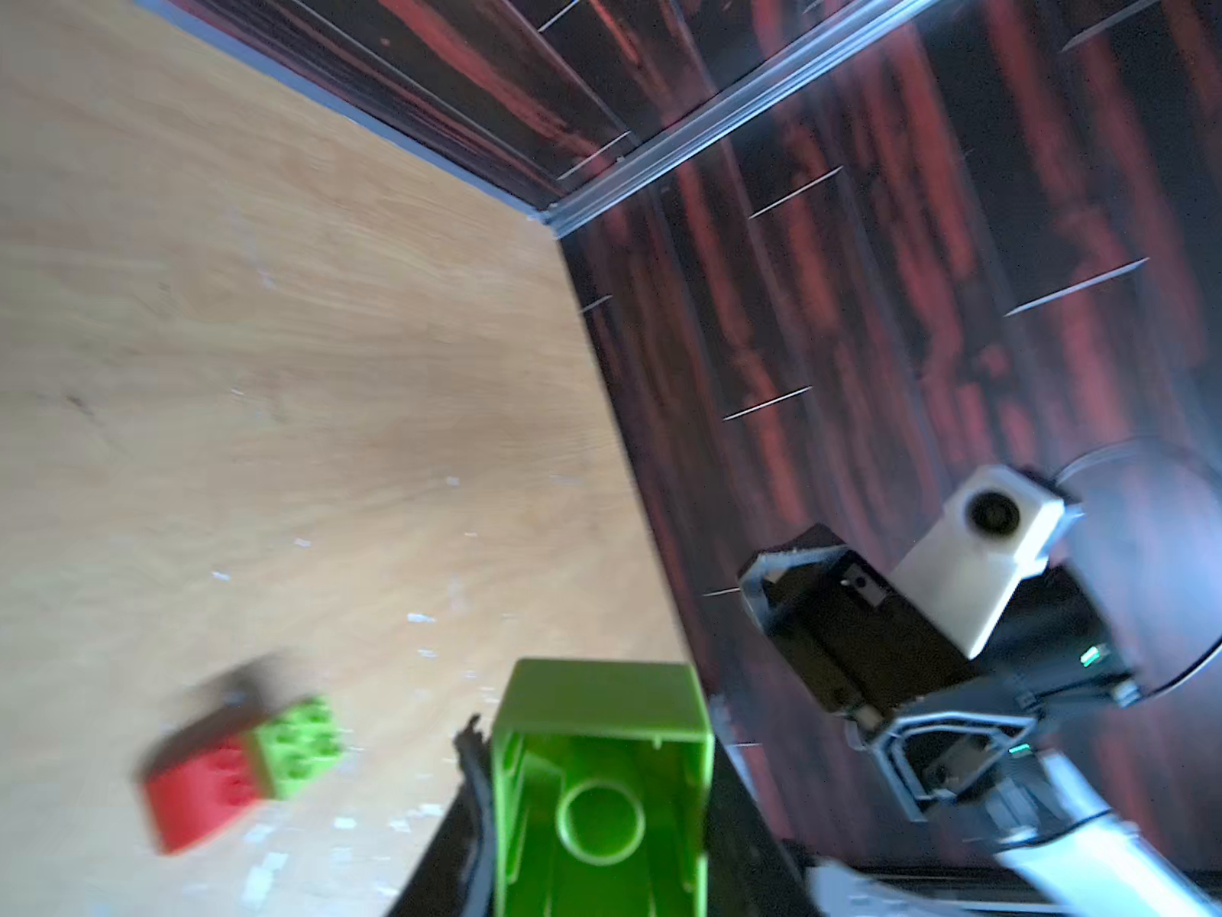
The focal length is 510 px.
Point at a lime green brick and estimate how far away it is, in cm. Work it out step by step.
Location: (295, 746)
Endpoints: (279, 715), (312, 780)
Size in the image = √((312 - 279)² + (780 - 715)²) = 73 px
Physical size ≈ 3.3 cm
Depth = focal length · physical size / size in the image = 510 · 3.3 / 73 = 23.1 cm
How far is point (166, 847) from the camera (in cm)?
22.1
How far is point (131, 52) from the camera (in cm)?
30.6
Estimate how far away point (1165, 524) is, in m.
0.54
